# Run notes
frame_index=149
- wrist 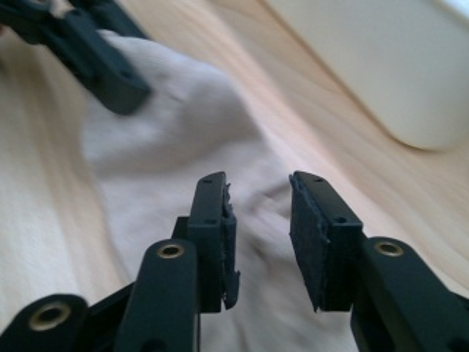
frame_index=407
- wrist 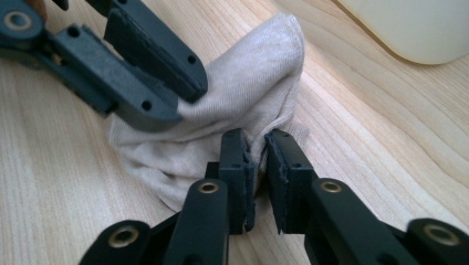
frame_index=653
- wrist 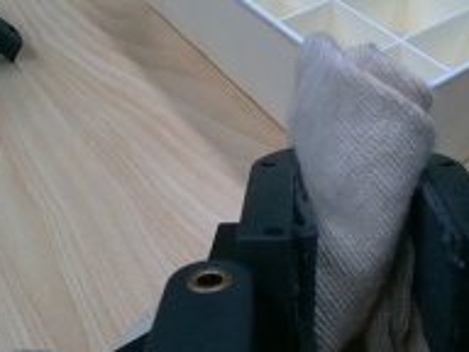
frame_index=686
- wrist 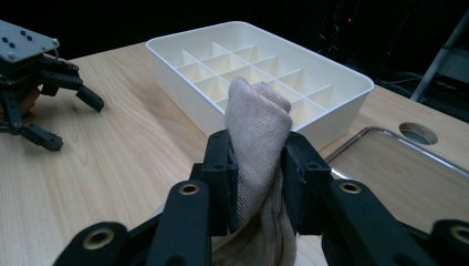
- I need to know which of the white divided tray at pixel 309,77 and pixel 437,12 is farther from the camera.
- pixel 437,12
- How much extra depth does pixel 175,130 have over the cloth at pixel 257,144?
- about 10.0 inches
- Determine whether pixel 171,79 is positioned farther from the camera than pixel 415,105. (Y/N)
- N
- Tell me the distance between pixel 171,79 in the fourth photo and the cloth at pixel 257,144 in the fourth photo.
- about 11.2 inches
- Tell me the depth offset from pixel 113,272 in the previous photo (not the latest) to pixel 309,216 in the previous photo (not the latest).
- about -6.5 inches
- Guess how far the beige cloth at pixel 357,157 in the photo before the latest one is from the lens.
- about 3.4 inches
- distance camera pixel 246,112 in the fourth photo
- about 3.7 inches
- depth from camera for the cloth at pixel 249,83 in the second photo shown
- about 3.2 inches
